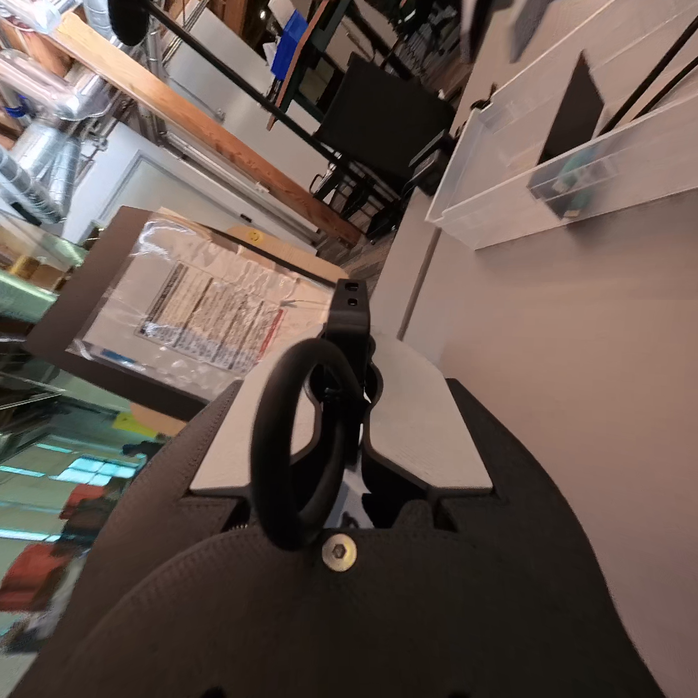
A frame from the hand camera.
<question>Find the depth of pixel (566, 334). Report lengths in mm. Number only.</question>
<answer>304</answer>
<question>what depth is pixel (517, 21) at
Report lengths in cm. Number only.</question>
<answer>20.0</answer>
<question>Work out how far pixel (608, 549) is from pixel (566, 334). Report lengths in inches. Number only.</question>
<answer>7.4</answer>
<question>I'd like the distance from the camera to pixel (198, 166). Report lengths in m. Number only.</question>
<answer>4.140</answer>
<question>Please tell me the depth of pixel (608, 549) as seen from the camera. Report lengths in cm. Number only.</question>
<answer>21.4</answer>
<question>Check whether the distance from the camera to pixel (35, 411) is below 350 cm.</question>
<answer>No</answer>
